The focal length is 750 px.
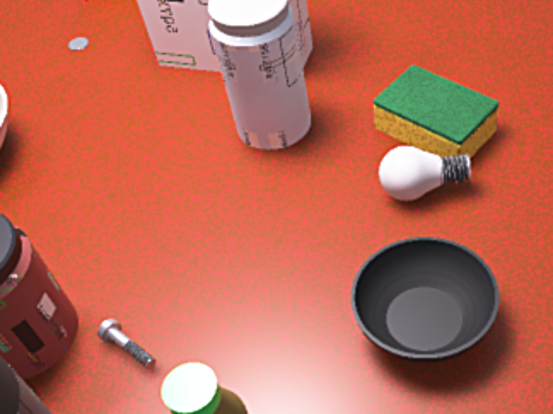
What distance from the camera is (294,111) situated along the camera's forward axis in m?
0.716

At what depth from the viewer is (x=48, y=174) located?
0.773 metres

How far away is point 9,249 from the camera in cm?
54.7

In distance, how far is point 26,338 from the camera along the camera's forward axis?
0.578 m

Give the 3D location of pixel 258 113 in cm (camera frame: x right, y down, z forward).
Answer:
(-1.4, -8.5, 70.7)

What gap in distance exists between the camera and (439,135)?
0.679 metres

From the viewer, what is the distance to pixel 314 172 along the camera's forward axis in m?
0.718

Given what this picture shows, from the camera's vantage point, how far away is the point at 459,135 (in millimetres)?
669

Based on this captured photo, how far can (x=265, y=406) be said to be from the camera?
0.562 m

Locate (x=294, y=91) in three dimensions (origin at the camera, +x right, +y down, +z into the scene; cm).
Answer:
(1.9, -10.6, 70.3)

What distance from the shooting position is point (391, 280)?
60.5 cm
